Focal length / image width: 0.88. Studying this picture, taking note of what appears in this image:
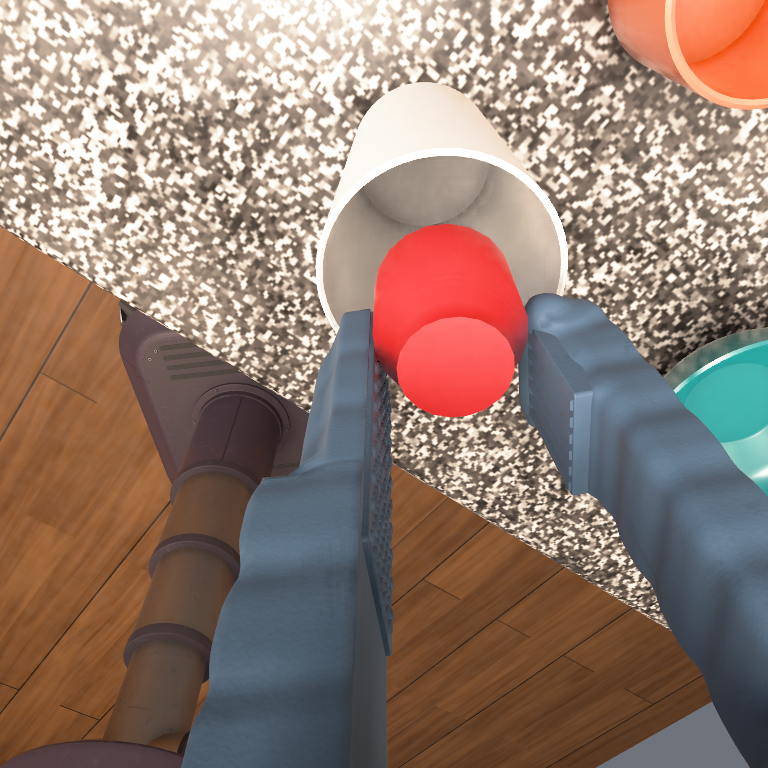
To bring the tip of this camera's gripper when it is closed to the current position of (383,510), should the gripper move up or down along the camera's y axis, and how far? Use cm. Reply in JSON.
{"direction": "down", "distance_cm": 3.5}

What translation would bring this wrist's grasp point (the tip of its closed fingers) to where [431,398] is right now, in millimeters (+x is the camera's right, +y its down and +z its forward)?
(11, 11, -38)

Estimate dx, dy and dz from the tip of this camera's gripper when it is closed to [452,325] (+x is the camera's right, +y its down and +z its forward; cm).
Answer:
(1.5, -0.6, -4.9)

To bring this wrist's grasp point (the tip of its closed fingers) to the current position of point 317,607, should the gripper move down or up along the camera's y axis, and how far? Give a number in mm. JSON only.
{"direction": "down", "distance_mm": 42}

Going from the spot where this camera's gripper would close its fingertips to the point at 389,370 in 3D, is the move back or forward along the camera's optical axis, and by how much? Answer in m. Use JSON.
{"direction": "back", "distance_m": 0.027}

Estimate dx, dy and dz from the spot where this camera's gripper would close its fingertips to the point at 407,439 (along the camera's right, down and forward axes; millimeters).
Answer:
(17, 49, 304)

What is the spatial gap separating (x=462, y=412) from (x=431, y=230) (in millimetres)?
52

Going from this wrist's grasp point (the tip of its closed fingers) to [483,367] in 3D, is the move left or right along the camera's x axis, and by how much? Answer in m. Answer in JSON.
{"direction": "right", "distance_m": 0.023}

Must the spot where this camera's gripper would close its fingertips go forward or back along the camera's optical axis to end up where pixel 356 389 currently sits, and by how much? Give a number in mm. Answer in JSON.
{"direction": "back", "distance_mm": 45}

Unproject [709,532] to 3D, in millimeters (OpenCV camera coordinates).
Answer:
(54, 25, 112)

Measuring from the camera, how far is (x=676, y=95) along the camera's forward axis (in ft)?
1.24

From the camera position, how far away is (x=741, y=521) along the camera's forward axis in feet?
0.37

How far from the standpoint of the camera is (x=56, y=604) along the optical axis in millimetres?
1963

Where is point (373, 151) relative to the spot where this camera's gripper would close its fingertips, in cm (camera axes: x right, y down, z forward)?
(-0.4, -6.5, 0.7)

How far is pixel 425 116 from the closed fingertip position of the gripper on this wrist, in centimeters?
8.8

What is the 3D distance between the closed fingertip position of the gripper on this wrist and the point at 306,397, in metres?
0.29

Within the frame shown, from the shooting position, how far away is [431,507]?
1.76 metres

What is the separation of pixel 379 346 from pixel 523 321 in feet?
0.12

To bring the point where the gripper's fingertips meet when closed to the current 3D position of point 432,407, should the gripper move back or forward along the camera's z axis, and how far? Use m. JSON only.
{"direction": "back", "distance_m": 0.037}
